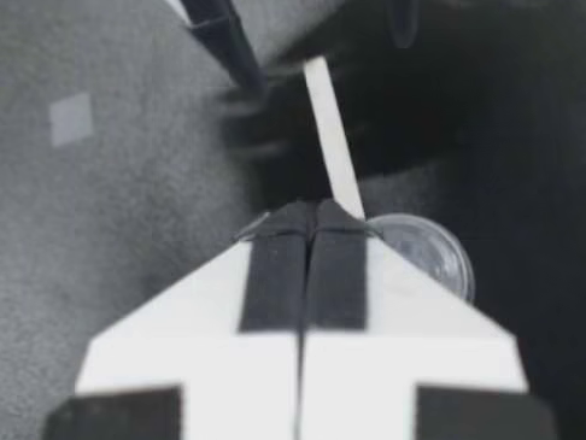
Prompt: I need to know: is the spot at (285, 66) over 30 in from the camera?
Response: no

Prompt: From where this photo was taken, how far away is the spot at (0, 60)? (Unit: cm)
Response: about 34.5 cm

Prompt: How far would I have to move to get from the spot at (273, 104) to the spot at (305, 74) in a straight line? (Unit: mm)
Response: about 18 mm

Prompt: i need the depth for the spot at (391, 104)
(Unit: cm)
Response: about 28.8 cm

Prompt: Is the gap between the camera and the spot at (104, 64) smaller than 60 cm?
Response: yes

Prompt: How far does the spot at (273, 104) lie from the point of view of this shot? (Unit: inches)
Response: about 11.9 in

